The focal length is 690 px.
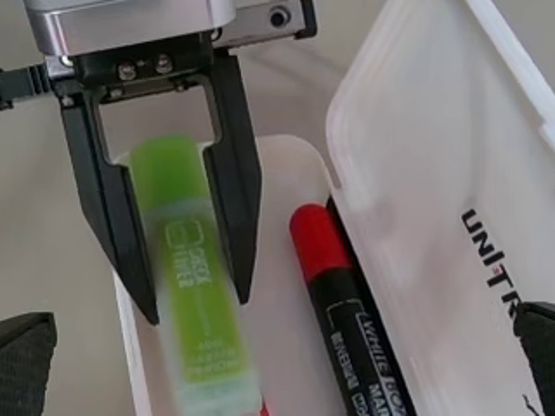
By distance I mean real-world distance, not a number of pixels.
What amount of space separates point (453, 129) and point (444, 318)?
2.18 inches

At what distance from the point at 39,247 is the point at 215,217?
72 mm

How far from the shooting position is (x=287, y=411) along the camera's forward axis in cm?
20.6

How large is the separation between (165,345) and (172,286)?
0.060 feet

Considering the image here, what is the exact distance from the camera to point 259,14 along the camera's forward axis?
0.624 feet

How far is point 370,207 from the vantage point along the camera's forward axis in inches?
9.64

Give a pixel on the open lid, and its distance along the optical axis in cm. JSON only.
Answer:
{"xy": [500, 188], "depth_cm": 18.8}

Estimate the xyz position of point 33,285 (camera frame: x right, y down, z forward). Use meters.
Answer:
(-0.082, 0.026, 0.225)

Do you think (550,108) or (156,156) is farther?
(156,156)

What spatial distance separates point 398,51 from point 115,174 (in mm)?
102

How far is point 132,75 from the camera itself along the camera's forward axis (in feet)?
0.597

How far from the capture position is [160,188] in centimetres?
22.5

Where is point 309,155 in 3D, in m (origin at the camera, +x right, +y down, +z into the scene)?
(0.012, -0.020, 0.270)

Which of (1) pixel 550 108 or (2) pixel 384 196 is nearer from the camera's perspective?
(1) pixel 550 108

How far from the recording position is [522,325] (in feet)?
0.338

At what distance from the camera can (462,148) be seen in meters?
0.202

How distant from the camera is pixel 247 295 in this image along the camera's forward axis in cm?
20.9
